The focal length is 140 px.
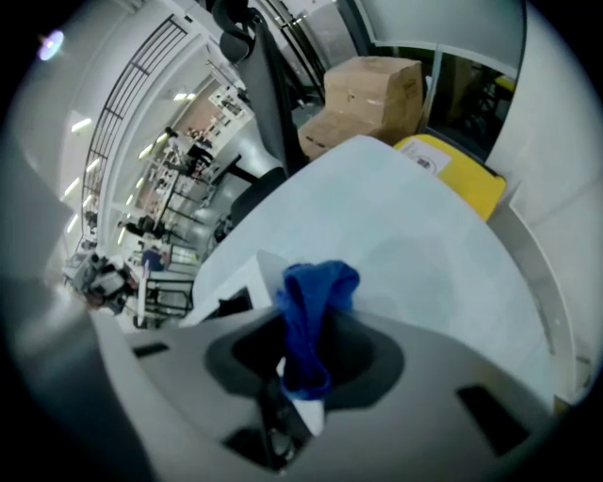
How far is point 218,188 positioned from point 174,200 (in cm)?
249.7

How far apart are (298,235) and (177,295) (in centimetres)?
301.2

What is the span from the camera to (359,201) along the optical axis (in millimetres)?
192

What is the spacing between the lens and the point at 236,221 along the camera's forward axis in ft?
2.593

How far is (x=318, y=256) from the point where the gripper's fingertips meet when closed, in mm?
95

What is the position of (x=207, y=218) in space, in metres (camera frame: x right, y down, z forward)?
(-1.636, -0.274, 2.106)

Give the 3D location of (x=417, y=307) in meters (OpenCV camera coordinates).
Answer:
(0.121, 0.078, 0.119)

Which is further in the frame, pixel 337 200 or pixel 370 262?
pixel 337 200

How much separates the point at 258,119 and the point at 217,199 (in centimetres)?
214.4

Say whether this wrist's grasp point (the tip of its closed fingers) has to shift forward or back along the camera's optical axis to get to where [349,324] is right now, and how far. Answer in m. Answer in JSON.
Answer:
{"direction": "back", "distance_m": 0.034}

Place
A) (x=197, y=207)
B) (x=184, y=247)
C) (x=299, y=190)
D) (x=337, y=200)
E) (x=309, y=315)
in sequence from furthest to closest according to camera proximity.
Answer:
(x=197, y=207) > (x=184, y=247) > (x=299, y=190) > (x=337, y=200) > (x=309, y=315)

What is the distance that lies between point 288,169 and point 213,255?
12.58 inches

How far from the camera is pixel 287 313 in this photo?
9.1 centimetres

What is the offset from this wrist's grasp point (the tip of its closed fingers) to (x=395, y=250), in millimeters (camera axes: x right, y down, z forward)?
(113, -34, 44)

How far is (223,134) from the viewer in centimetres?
351.2

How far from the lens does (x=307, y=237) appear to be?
0.213 meters

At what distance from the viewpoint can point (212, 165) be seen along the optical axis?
122.35 inches

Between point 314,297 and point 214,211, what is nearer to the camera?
point 314,297

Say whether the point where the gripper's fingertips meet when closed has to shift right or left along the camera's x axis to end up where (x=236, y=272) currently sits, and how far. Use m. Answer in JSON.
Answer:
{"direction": "left", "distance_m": 0.069}

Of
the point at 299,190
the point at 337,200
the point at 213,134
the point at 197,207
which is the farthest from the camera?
the point at 213,134

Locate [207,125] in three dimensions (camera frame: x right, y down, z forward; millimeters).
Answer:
(-3153, -3550, 3370)

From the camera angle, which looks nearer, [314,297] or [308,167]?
[314,297]

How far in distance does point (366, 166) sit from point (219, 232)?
1758 mm

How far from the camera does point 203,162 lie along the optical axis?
9.958ft

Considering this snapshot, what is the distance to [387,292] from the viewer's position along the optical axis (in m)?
0.140

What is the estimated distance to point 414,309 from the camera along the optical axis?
0.121 m

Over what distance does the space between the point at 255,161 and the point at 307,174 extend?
2.105 m
